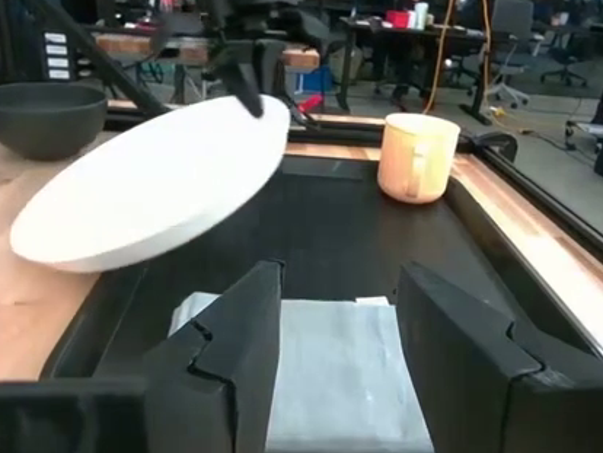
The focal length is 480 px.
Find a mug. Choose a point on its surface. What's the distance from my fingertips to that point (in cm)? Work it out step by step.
Where the fingertips would meet: pixel (348, 286), depth ≈ 10.9 cm
Mug: pixel (420, 136), depth ≈ 52.2 cm
Forward = object depth - fingertip depth = 52.2 - 10.9 = 41.3 cm
Right of the fingertips ≈ 11.9 cm
Down from the fingertips ≈ -9.5 cm
Distance = √(forward² + right² + down²) = √(41.3² + 11.9² + (-9.5)²) = 44.0 cm
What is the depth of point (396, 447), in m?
0.253
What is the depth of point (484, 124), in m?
4.216
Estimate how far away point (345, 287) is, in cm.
40.2
